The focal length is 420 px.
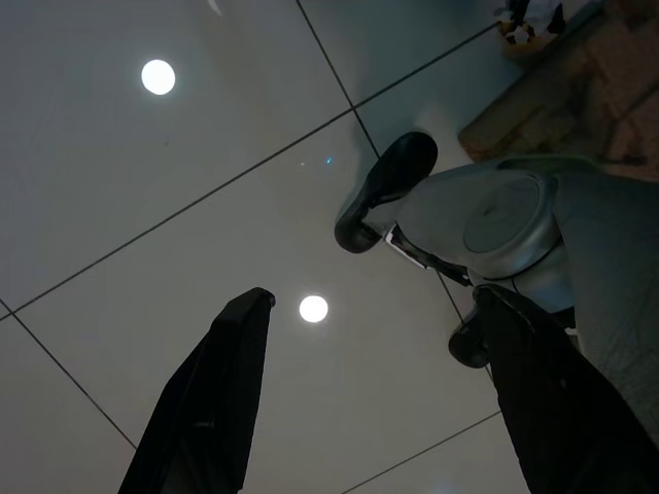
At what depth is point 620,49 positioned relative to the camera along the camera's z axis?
45.5cm

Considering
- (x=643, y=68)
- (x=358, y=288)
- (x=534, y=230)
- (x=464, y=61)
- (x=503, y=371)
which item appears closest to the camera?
(x=503, y=371)

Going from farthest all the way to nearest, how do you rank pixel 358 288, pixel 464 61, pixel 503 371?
pixel 358 288
pixel 464 61
pixel 503 371

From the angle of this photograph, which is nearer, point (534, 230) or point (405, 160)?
point (534, 230)

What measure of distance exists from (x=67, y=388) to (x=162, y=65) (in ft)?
1.72

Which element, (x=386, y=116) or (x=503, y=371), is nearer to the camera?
(x=503, y=371)

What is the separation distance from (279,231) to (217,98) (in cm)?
20.1

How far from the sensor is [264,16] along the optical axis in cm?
54.2

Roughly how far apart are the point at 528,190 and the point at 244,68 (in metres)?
0.45

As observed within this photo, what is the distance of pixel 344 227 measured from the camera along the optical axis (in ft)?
2.00

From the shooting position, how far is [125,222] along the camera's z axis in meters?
0.61

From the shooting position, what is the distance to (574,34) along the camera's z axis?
18.44 inches

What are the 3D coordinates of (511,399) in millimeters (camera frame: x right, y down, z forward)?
(39, 33, 91)

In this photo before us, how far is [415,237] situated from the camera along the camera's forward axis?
36.5 cm

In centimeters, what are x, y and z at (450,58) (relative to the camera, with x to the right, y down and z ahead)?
(15.4, -24.7, 55.0)

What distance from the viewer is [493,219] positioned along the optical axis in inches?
9.65

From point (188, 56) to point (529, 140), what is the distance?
0.45 meters

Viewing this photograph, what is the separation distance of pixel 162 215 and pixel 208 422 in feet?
1.94

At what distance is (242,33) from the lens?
21.48 inches

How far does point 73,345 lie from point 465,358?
0.62 m

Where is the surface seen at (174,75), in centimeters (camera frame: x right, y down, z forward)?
(-21.1, -22.7, 55.7)

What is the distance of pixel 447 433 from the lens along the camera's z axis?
0.72 metres

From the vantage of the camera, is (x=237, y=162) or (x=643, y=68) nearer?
(x=643, y=68)
